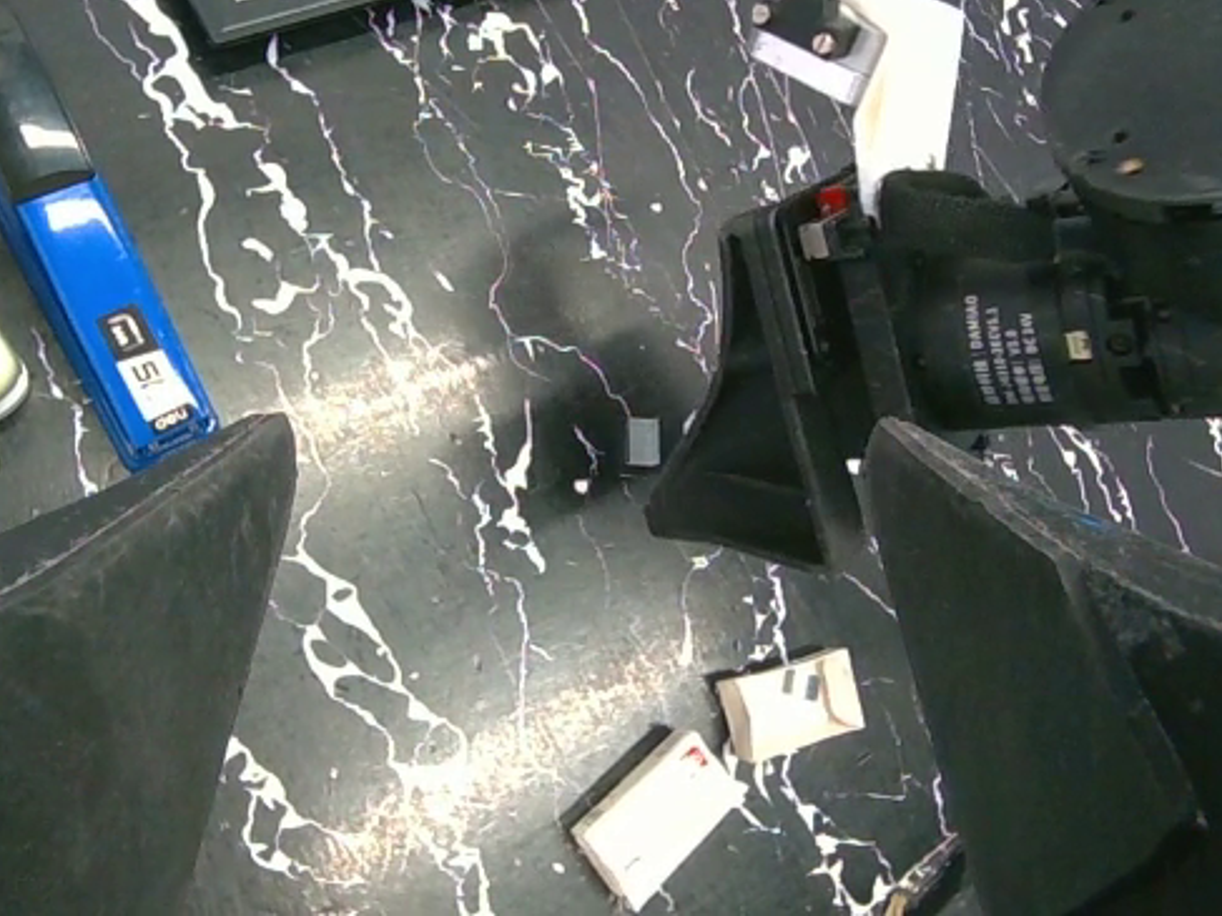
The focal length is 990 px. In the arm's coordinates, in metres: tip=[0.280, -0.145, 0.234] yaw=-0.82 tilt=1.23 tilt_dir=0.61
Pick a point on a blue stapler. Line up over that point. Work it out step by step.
Blue stapler: at (81, 282)
Spot straight below the gripper: (342, 559)
Gap right in the image ≈ -0.092 m
Gap up in the image ≈ 0.073 m
Image right, in the arm's axes = (cos(yaw), sin(yaw)) = (cos(-0.82), sin(-0.82)) = (0.682, -0.731)
Image up, in the arm's axes = (-sin(yaw), cos(yaw)) = (0.731, 0.682)
Move = gap right × image right + gap up × image up = -0.092 × (0.682, -0.731) + 0.073 × (0.731, 0.682) = (-0.009, 0.117) m
New position = tip + move = (0.280, -0.145) + (-0.009, 0.117) = (0.271, -0.028) m
Length of the move = √((-0.009)² + 0.117²) = 0.117 m
Lined up before the move (within 0.02 m)? 0.117 ≥ 0.02, so no
